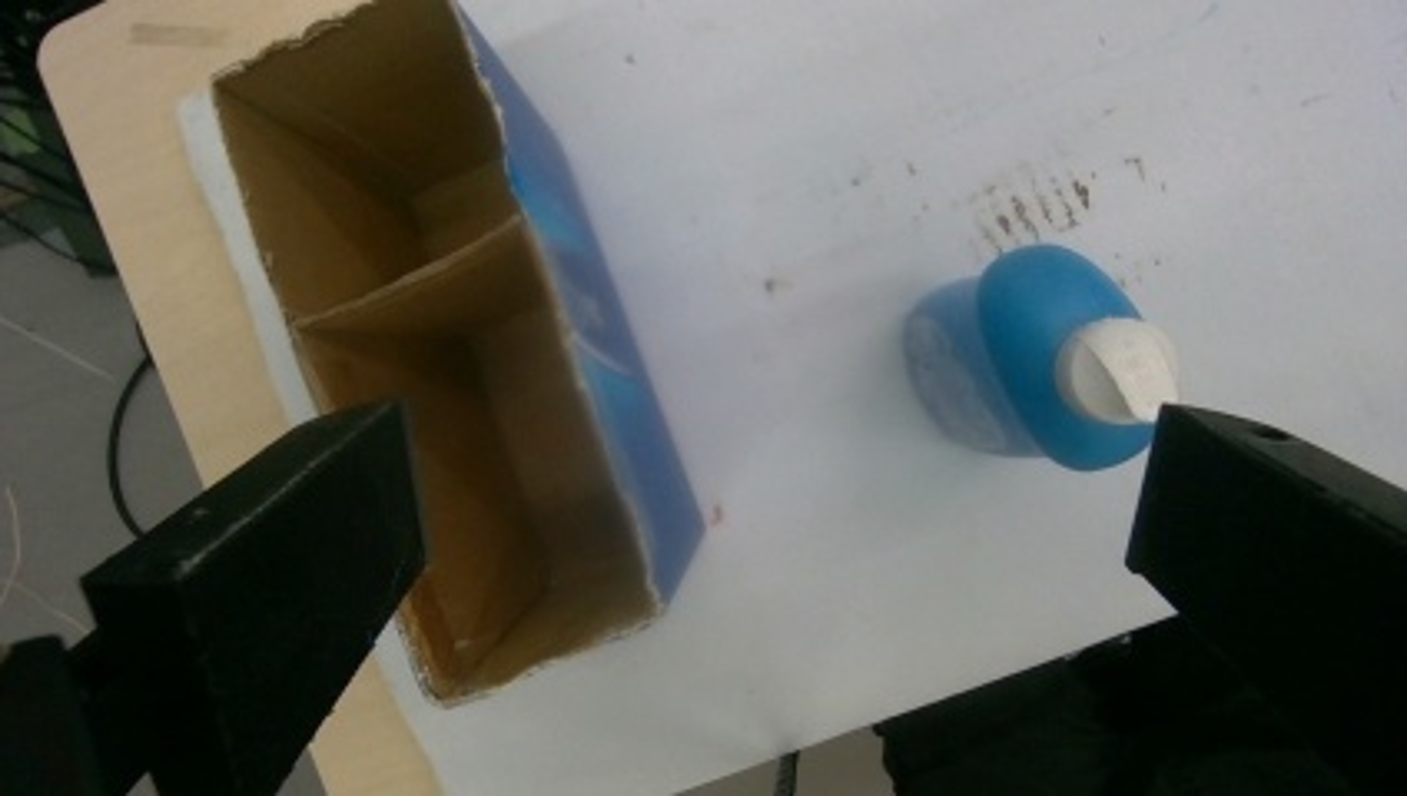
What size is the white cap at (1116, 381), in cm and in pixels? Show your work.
Physical size: about 3.1 cm
Edges: (1116, 320), (1116, 422)
Size in the image = 422 - 320 = 102 px
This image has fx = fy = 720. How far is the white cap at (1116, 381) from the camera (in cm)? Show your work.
Distance = focal length * physical size / size in the image = 720 * 3.1 / 102 = 21.9 cm
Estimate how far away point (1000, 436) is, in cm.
28.8
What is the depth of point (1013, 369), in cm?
24.9
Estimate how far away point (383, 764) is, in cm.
44.5
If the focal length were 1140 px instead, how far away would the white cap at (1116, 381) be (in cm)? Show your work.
Distance = focal length * physical size / size in the image = 1140 * 3.1 / 102 = 34.6 cm
